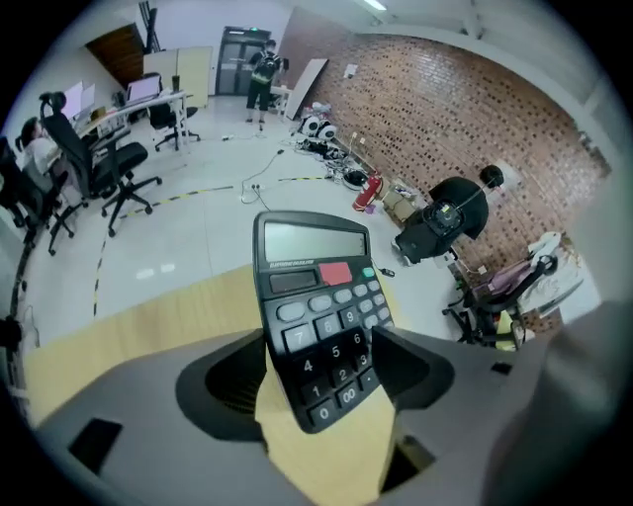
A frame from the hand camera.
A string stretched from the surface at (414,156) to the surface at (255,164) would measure 203cm.
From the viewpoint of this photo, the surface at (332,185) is 166cm away.
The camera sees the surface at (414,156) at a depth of 160cm.
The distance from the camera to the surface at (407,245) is 111cm.
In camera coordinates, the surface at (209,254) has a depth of 81cm.
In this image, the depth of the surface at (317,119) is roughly 221cm.
